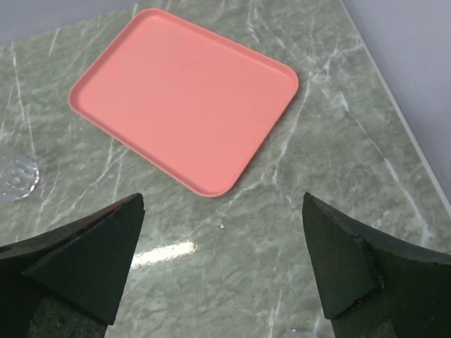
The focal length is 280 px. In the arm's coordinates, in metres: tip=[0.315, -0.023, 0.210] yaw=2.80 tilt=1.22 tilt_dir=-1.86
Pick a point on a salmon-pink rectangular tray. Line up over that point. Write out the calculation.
Salmon-pink rectangular tray: pixel (187, 96)
Spot straight below the gripper: (253, 238)
Gap right in the image ≈ -0.093 m
Gap up in the image ≈ 0.205 m
Image right, in the arm's axes = (cos(yaw), sin(yaw)) = (cos(2.80), sin(2.80)) = (-0.942, 0.335)
Image up, in the arm's axes = (-sin(yaw), cos(yaw)) = (-0.335, -0.942)
Move = gap right * image right + gap up * image up = -0.093 * (-0.942, 0.335) + 0.205 * (-0.335, -0.942) = (0.019, -0.224) m
New position = tip + move = (0.315, -0.023) + (0.019, -0.224) = (0.334, -0.247) m
Distance to move = sqrt(0.019^2 + (-0.224)^2) = 0.225 m
Lined up before moving (within 0.02 m)? 0.225 >= 0.02, so no
